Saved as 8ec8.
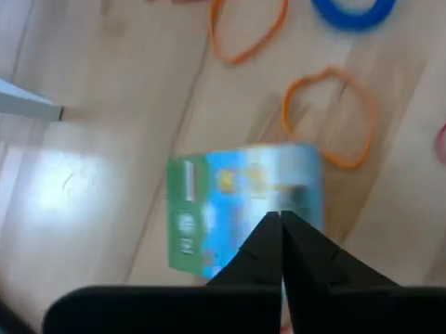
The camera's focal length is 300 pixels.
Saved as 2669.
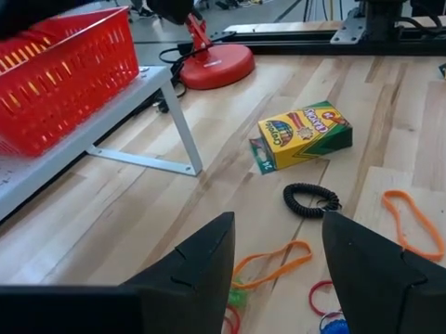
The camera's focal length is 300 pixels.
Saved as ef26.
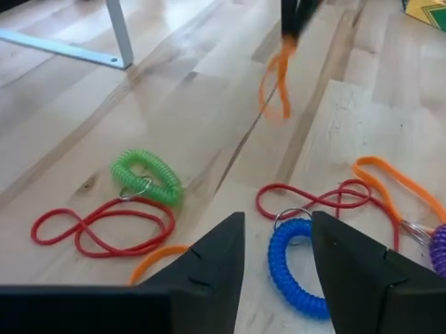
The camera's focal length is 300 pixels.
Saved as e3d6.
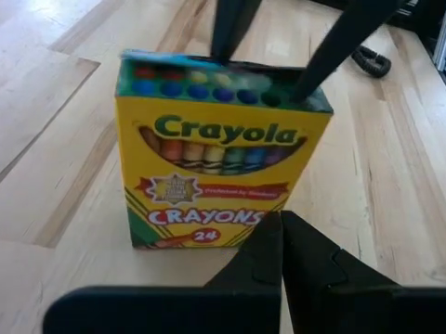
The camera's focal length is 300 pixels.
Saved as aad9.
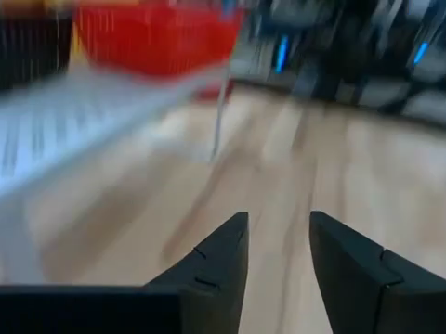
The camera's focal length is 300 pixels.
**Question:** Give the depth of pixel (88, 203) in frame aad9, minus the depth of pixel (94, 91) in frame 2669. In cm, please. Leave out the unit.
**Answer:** 8.3

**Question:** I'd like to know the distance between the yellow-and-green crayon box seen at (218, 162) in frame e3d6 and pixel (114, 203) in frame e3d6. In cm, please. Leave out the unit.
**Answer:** 8.9

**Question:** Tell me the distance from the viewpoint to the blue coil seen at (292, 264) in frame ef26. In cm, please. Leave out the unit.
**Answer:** 17.0

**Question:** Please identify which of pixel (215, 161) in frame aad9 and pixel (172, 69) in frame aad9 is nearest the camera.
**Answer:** pixel (172, 69) in frame aad9

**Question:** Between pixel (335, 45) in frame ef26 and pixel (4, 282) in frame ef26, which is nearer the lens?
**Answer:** pixel (4, 282) in frame ef26

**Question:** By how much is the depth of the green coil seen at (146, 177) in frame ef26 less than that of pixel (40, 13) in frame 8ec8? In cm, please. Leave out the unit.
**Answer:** 9.3

